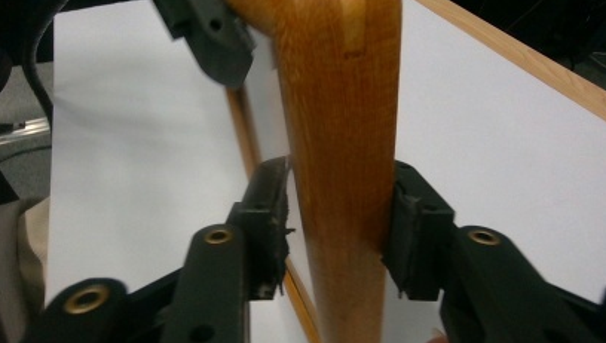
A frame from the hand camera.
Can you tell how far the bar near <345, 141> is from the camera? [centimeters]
7.6 cm
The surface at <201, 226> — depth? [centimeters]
24.0 cm
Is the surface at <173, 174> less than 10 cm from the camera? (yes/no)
No
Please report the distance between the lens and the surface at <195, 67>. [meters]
0.375 m
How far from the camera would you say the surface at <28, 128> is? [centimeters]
108.1 cm
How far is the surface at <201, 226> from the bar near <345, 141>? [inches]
7.5 in
